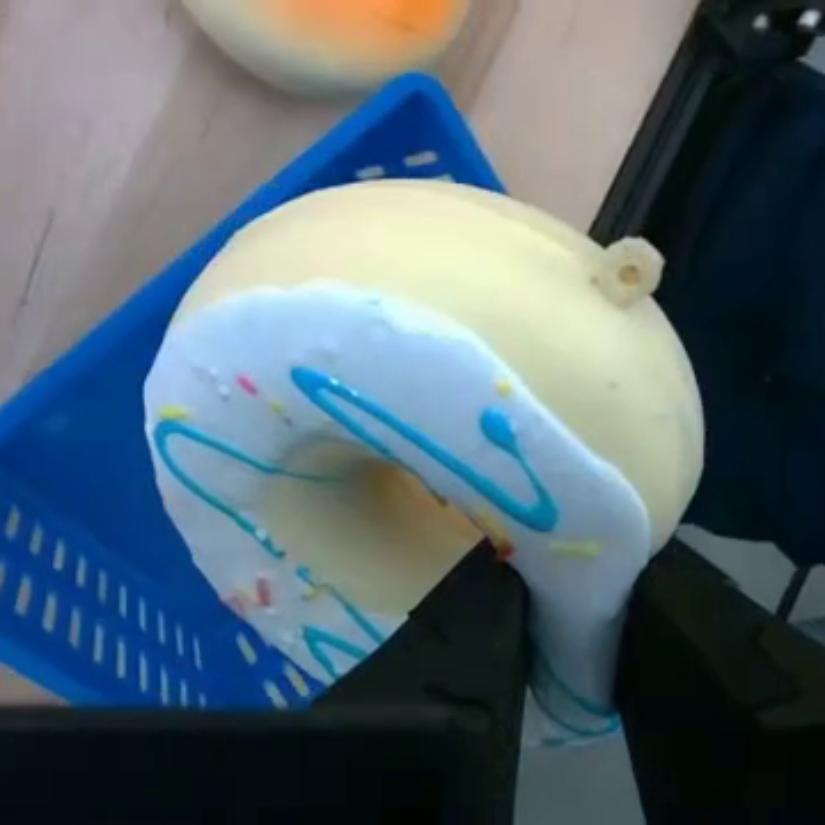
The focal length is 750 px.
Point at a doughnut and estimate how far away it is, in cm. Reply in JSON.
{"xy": [425, 399], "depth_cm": 7.6}
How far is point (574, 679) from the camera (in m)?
0.093
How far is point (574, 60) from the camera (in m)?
0.250
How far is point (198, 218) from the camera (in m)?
0.200
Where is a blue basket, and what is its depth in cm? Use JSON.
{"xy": [26, 548], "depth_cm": 17.4}
